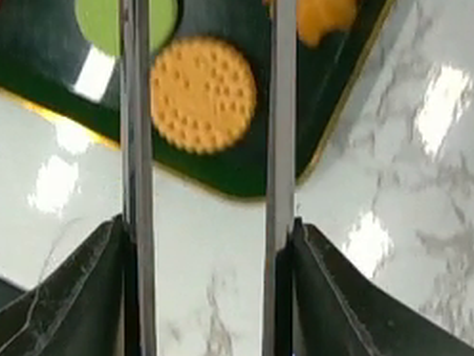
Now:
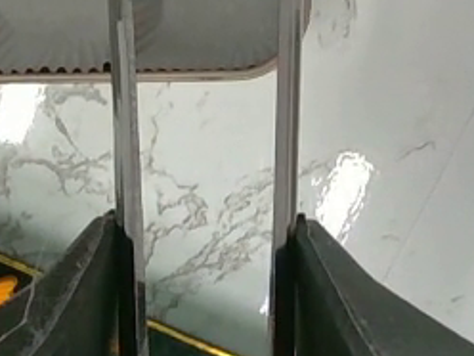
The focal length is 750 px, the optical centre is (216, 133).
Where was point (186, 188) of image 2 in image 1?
out of view
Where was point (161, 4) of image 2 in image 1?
out of view
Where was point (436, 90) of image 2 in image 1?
out of view
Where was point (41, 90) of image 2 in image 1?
out of view
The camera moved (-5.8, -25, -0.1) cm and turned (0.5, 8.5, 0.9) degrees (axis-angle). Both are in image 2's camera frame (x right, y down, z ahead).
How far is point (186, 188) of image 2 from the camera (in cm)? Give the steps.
Match in image 1: out of view, so can't triangulate
Depth ≈ 28.8 cm
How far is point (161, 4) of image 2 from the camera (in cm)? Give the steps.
Match in image 1: out of view, so can't triangulate
Depth ≈ 27.1 cm
